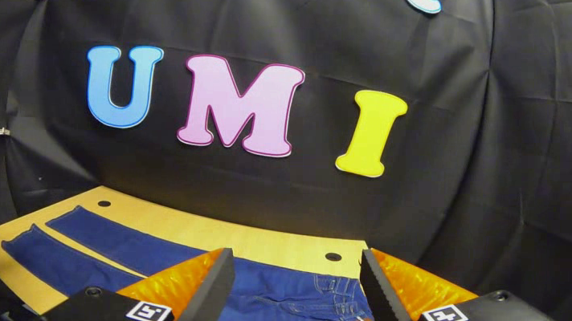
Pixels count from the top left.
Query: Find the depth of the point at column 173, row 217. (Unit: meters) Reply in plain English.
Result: The point at column 173, row 217 is at a depth of 0.829 meters.
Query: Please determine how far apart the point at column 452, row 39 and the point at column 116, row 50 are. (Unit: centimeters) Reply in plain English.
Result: A string stretched from the point at column 452, row 39 to the point at column 116, row 50 would measure 114.7 centimeters.
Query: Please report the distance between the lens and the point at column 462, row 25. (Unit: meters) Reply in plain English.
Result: The depth of the point at column 462, row 25 is 0.620 meters.
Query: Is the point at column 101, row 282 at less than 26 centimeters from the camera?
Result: no
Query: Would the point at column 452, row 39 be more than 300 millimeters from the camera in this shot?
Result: yes
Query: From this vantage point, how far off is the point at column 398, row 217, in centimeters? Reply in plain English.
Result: The camera sees the point at column 398, row 217 at a depth of 83.0 centimeters.
